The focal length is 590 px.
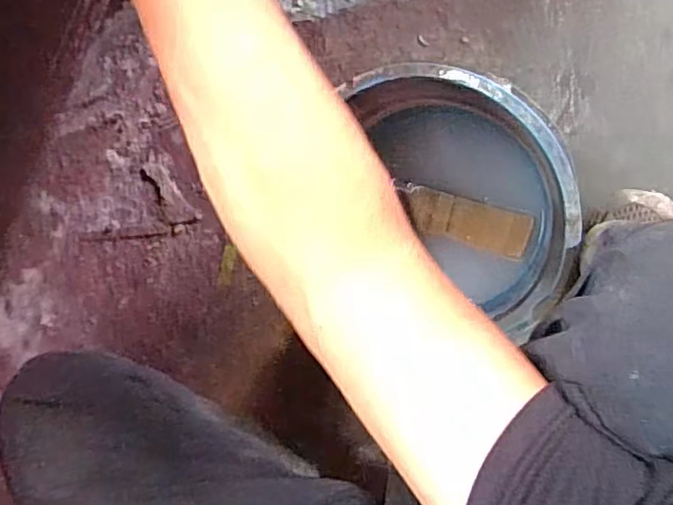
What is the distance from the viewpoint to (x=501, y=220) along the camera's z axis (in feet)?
2.039

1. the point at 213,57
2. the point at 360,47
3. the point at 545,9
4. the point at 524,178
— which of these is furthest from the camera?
the point at 360,47

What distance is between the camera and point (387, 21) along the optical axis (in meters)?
0.734

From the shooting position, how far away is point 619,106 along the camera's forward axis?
659 mm

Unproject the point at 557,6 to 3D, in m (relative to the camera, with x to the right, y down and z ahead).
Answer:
(0.264, -0.295, 0.660)

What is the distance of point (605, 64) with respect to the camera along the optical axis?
0.651m

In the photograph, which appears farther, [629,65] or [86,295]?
[86,295]

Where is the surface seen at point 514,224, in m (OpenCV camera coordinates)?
(0.193, -0.031, 0.620)

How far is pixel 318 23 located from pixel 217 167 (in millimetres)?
536

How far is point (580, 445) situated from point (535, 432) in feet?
0.057

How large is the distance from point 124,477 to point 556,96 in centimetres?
59.5

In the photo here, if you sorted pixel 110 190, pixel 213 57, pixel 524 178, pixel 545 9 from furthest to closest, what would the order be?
pixel 110 190
pixel 545 9
pixel 524 178
pixel 213 57

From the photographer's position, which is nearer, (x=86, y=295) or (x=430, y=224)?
(x=430, y=224)

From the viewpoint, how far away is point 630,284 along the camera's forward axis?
24.0cm

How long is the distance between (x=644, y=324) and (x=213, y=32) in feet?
0.733

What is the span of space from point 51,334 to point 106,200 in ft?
0.736

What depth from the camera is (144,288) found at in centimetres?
89.7

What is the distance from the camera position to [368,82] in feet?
1.704

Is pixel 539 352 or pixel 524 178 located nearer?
pixel 539 352

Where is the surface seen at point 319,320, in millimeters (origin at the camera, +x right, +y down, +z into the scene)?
(-7, 33, 298)

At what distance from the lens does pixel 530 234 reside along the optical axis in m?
0.616

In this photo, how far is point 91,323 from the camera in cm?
91.8

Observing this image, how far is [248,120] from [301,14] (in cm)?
55.4
